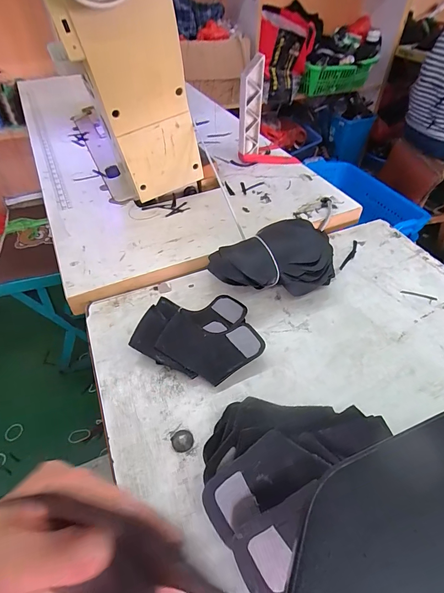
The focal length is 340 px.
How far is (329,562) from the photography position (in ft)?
0.513

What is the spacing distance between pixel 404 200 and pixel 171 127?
4.043ft

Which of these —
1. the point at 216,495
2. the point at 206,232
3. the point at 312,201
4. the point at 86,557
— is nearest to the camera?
the point at 86,557

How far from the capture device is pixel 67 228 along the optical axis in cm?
60.9

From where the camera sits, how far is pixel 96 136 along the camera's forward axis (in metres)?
0.885

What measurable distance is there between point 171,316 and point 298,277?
0.622 ft

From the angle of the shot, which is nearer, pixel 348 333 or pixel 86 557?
pixel 86 557

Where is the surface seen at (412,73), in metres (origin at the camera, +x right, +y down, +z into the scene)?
(1.095, -1.281, 1.942)

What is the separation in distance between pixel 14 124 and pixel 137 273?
130.6 cm

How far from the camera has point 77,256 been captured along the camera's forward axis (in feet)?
1.820

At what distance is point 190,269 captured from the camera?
1.813 feet

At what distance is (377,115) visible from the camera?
2.150 m

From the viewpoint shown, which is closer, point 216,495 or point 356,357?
point 216,495

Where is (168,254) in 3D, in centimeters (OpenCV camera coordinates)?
(-8.9, -6.9, 55.8)

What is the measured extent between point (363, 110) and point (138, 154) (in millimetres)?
2110

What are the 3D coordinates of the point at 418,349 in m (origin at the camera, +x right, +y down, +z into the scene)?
(0.261, 0.070, 0.448)

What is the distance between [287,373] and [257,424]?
0.109m

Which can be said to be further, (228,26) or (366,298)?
(228,26)

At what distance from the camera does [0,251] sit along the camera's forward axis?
3.234 ft

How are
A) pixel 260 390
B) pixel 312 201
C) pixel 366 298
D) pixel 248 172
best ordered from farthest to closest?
pixel 248 172
pixel 312 201
pixel 366 298
pixel 260 390

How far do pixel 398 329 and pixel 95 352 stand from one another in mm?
416

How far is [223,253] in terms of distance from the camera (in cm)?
52.0

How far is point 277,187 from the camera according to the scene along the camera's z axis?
2.338 ft
